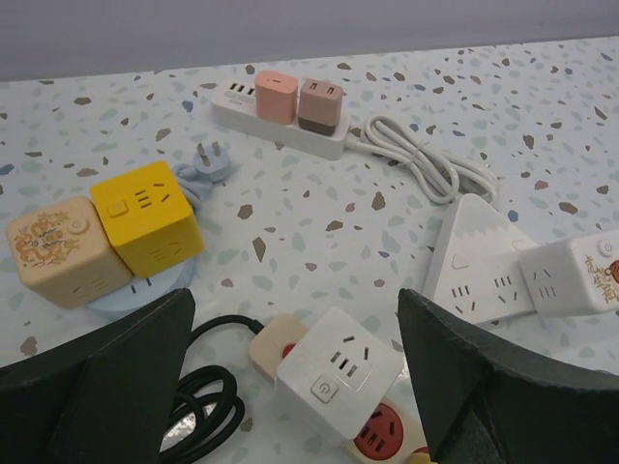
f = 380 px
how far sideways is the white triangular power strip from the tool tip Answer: right: 0.147 metres
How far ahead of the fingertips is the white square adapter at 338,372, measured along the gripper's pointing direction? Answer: 0.007 metres
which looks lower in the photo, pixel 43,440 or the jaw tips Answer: pixel 43,440
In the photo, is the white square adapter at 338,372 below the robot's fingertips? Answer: yes
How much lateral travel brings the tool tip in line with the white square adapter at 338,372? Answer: right: 0.022 metres
